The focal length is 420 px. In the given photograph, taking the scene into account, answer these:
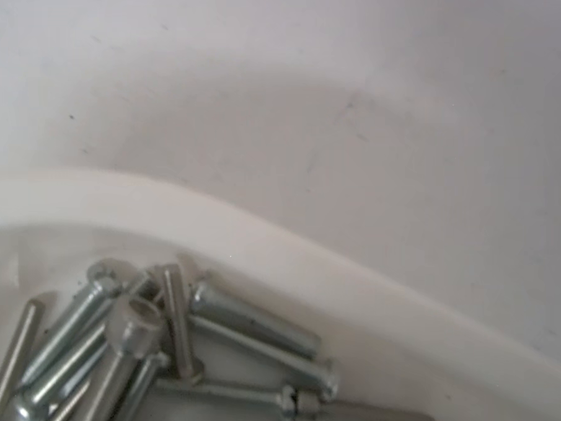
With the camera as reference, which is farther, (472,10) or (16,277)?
(472,10)

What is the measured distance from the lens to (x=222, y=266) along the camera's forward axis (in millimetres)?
105

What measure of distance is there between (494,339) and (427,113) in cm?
5.7

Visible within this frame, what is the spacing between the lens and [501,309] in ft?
0.389

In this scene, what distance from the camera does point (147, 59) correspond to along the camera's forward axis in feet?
0.350

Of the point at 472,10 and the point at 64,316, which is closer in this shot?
the point at 64,316

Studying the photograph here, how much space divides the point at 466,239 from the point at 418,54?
46 millimetres

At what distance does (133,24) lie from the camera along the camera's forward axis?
106 millimetres

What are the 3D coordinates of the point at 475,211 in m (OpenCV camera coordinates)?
(0.049, 0.000, 0.119)

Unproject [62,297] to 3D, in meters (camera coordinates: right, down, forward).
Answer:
(-0.054, 0.020, 0.094)

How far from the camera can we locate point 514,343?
0.389 feet

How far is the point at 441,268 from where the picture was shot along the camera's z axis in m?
0.116

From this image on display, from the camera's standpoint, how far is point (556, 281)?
121mm

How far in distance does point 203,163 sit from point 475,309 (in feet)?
0.255

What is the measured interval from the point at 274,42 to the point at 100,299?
2.98 inches

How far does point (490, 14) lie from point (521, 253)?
59mm

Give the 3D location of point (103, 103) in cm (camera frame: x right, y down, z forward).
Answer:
(-4.7, -2.6, 10.4)

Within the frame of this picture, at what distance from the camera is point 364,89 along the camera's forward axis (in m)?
0.116

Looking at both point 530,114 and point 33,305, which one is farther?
point 530,114

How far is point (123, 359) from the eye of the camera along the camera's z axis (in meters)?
0.093
